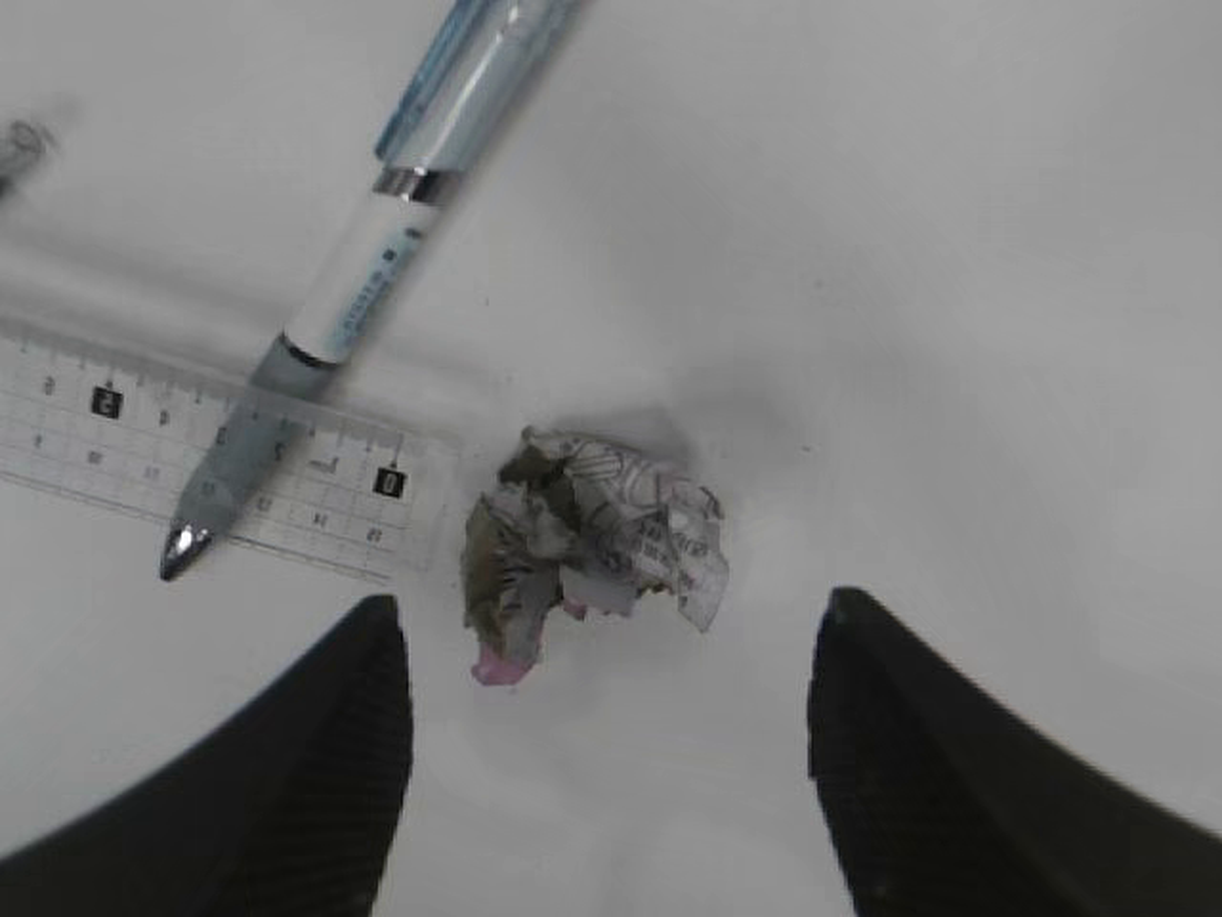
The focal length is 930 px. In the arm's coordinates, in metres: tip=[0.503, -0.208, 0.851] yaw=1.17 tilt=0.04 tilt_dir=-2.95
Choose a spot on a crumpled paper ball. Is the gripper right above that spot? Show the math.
Crumpled paper ball: at (592, 543)
Spot straight below the gripper: (607, 442)
Error right in the image ≈ -0.003 m
Error up in the image ≈ -0.015 m
Image right, in the arm's axes = (cos(yaw), sin(yaw)) = (cos(1.17), sin(1.17)) = (0.390, 0.921)
Image up, in the arm's axes = (-sin(yaw), cos(yaw)) = (-0.921, 0.390)
Move = error right * image right + error up * image up = -0.003 * (0.390, 0.921) + (-0.015) * (-0.921, 0.390) = (0.013, -0.009) m
Goal = tip + move = (0.503, -0.208) + (0.013, -0.009) = (0.516, -0.217) m
Distance to move = sqrt(0.013^2 + (-0.009)^2) = 0.016 m
Lined up (within 0.02 m)? 0.016 < 0.02, so yes
